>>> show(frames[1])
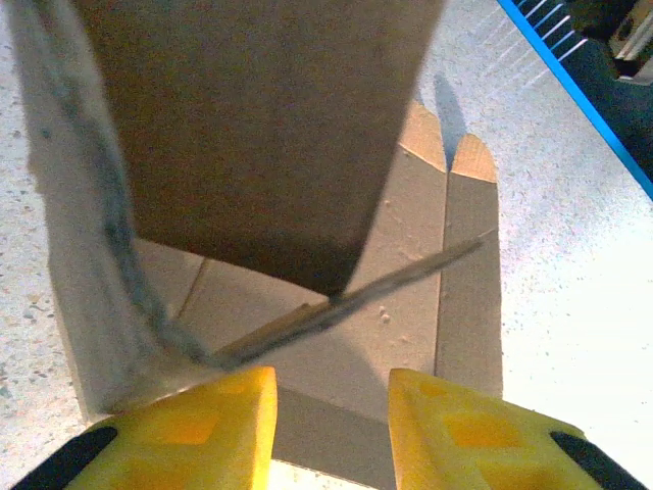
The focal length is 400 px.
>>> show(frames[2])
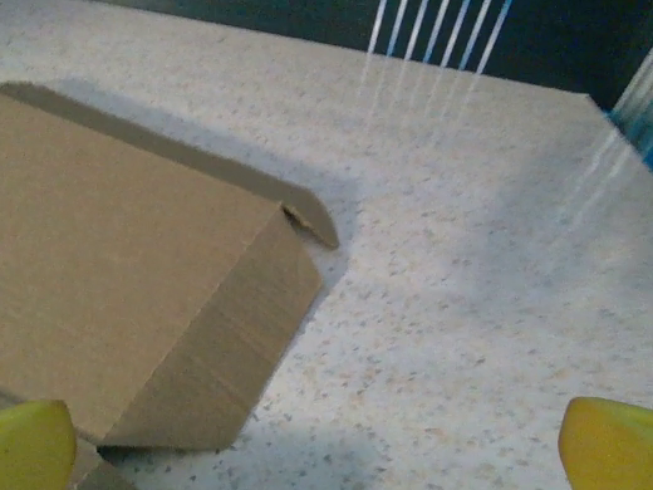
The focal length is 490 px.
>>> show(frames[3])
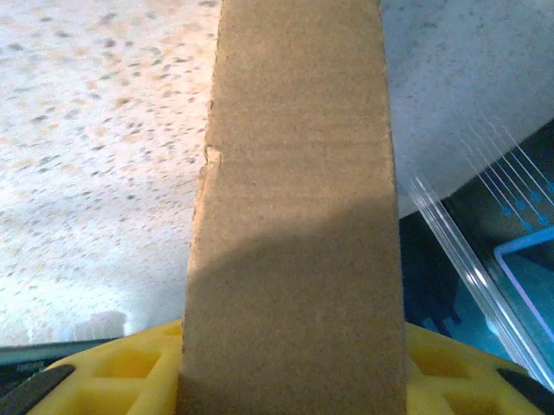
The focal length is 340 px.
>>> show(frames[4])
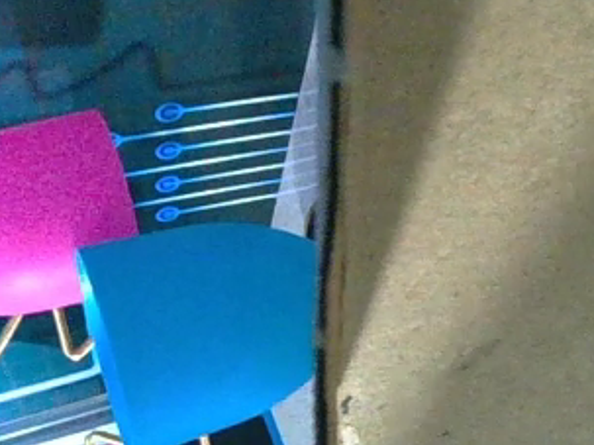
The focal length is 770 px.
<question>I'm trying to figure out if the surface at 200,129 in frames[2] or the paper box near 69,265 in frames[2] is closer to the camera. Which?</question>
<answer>The paper box near 69,265 in frames[2], by the look of it.</answer>
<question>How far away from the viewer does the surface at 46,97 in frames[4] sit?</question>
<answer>Maybe 436 mm.</answer>
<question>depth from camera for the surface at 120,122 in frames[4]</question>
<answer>Its depth is about 472 mm.</answer>
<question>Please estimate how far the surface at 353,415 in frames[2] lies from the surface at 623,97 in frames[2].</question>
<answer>475 mm or so.</answer>
